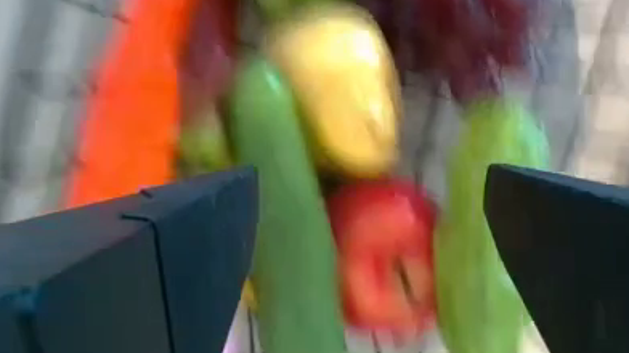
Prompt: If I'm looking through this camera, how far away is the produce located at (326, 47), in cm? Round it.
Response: The camera is 23 centimeters from the produce located at (326, 47).

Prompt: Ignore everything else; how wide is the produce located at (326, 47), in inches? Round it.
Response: About 2 inches.

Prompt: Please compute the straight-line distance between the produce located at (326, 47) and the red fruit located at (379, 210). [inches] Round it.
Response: The distance is about 3 inches.

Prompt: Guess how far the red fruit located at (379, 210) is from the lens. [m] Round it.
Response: I'd say 0.23 meters.

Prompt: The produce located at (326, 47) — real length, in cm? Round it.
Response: It comes to about 8 centimeters.

